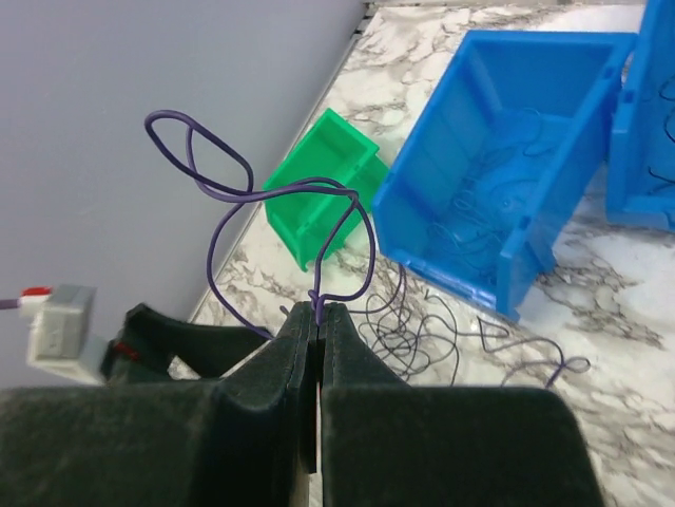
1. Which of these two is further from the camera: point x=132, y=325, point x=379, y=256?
point x=379, y=256
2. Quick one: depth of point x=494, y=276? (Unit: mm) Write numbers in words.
four hundred twenty-four millimetres
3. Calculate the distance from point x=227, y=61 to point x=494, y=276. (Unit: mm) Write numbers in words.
four hundred ninety-three millimetres
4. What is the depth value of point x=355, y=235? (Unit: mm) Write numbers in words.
five hundred fifty-one millimetres
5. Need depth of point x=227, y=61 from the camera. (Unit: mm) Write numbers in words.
six hundred eighteen millimetres
